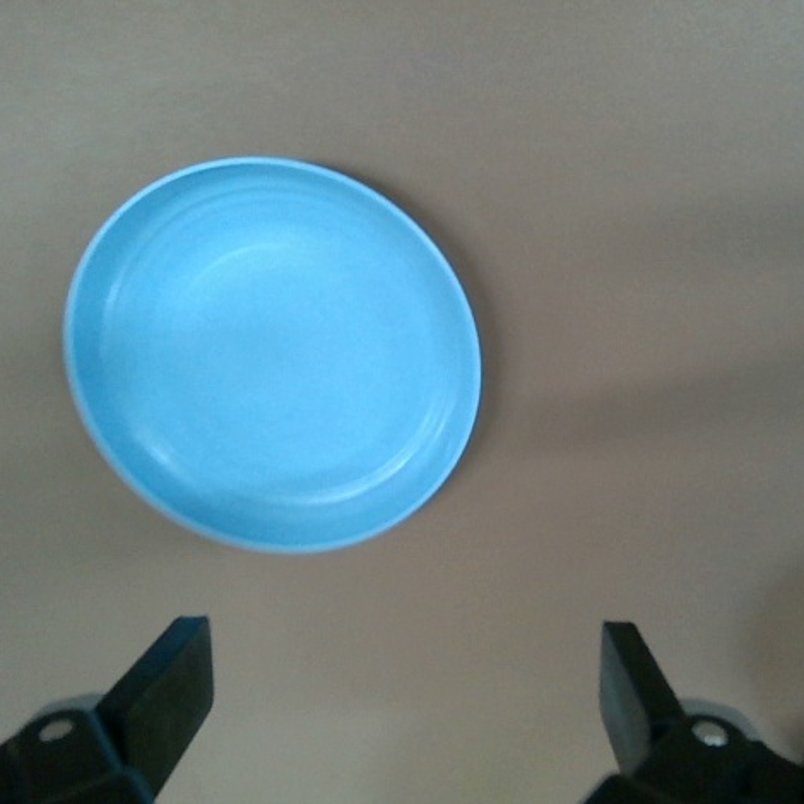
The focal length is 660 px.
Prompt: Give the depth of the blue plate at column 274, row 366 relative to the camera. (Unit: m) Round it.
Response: about 0.33 m

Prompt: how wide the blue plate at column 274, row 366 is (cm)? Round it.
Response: about 20 cm

